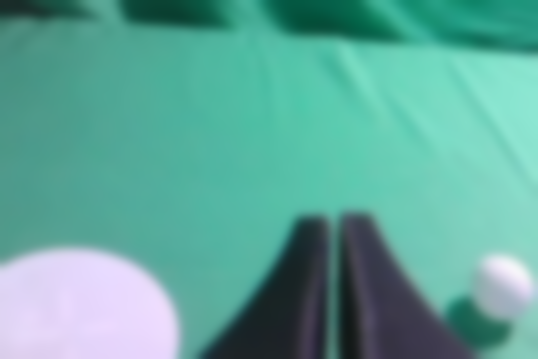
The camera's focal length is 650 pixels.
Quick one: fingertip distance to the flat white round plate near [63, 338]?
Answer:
295 mm
